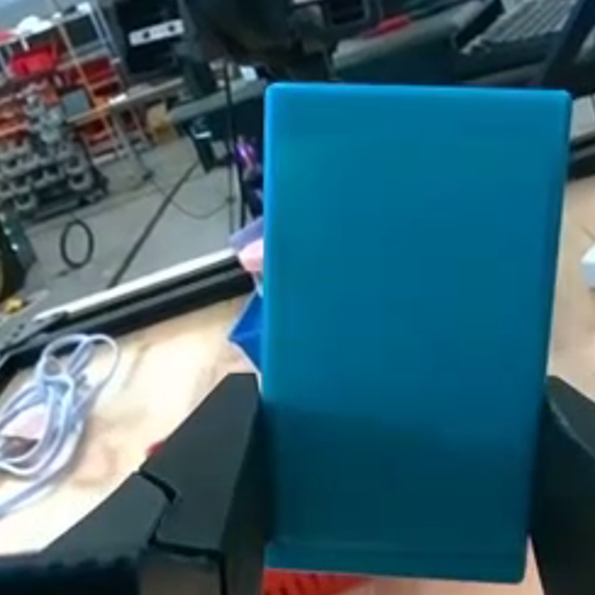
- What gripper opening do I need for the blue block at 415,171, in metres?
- Roughly 0.032 m.
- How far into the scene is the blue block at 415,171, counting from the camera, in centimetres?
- 8.8 cm from the camera.
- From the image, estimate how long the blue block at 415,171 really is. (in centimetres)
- Around 5.7 cm long.
